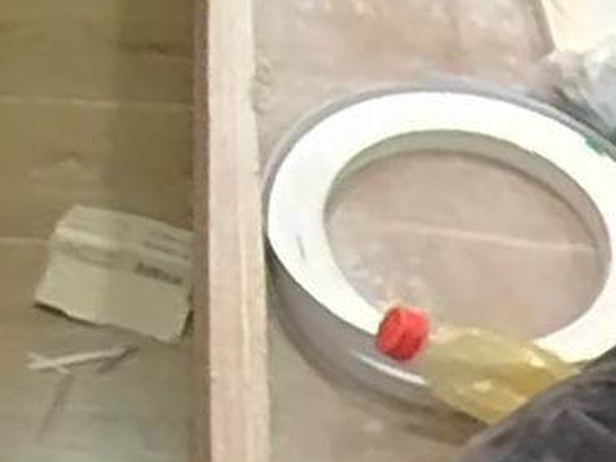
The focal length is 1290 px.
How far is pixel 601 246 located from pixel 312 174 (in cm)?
20.3

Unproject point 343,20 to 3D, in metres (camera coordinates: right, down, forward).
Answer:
(0.029, -0.170, 1.057)

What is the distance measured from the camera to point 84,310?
123.3 centimetres

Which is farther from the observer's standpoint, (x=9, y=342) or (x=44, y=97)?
(x=44, y=97)

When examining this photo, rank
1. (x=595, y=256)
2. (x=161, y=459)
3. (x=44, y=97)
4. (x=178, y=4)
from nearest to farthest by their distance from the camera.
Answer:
(x=595, y=256) < (x=161, y=459) < (x=44, y=97) < (x=178, y=4)

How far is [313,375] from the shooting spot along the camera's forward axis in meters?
0.800

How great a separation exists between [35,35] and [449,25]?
0.620 m

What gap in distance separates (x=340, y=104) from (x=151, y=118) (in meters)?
0.548

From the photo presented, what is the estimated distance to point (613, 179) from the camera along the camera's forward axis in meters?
0.937

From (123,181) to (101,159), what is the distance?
0.036 meters

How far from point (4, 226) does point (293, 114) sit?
0.469 meters

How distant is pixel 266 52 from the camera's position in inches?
39.29

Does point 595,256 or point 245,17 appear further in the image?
point 245,17

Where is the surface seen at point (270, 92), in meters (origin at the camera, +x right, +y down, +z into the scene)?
(-0.028, -0.103, 0.970)

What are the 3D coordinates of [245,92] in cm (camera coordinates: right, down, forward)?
(-4.6, -10.1, 94.9)

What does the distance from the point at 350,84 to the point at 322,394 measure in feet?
0.917

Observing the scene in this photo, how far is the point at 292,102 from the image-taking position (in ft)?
3.165

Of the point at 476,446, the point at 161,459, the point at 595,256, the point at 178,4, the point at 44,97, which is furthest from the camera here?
the point at 178,4

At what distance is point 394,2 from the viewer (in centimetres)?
108.6

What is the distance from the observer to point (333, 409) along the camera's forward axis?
791 mm

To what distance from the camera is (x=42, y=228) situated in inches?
51.92

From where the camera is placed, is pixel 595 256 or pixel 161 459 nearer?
pixel 595 256

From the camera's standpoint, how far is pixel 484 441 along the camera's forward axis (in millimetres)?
496
